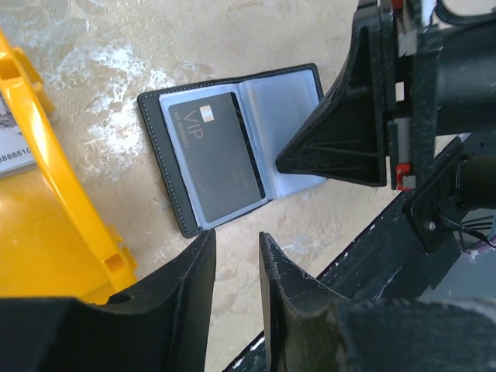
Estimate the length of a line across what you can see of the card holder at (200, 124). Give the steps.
True size ≈ 10.0 cm
Edge pixels: (225, 79), (265, 203)
Size in the image = sqrt((265 - 225)^2 + (203 - 79)^2) = 130 px
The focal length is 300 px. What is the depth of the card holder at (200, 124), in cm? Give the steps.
Distance from the camera = focal length * true size / size in the image = 300 * 10.0 / 130 = 23.1 cm
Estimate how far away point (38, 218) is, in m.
0.18
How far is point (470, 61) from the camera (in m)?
0.14
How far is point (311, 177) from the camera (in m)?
0.26
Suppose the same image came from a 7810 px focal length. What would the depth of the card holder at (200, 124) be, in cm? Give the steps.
Distance from the camera = focal length * true size / size in the image = 7810 * 10.0 / 130 = 600.8 cm
